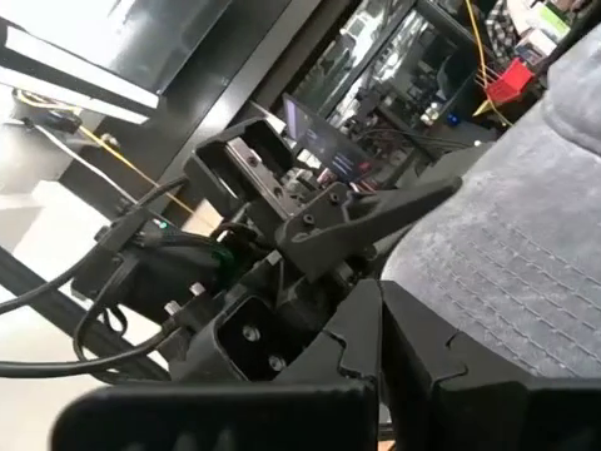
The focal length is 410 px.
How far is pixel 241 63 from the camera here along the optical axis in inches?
130.39

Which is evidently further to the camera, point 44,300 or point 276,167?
point 44,300

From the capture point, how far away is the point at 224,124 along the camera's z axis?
3.381 meters

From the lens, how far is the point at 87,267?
260 mm

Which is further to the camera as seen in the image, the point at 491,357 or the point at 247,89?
the point at 247,89

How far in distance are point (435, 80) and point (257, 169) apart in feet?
11.828

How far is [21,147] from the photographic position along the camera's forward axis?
2.878 meters

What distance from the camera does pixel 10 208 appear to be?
3073mm

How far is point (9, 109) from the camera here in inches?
100.74

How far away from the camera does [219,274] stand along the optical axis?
0.885 feet

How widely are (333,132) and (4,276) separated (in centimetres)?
75.9

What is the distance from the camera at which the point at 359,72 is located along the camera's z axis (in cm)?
339.5

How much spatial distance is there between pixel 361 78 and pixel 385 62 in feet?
0.801

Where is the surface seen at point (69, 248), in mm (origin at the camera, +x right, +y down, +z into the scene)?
(-1768, 179, 3330)

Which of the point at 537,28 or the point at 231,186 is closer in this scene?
the point at 231,186

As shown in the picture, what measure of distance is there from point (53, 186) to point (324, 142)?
316.1 centimetres

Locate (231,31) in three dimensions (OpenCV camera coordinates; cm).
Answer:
(-53.6, -152.2, 326.6)

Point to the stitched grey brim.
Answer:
(450, 312)
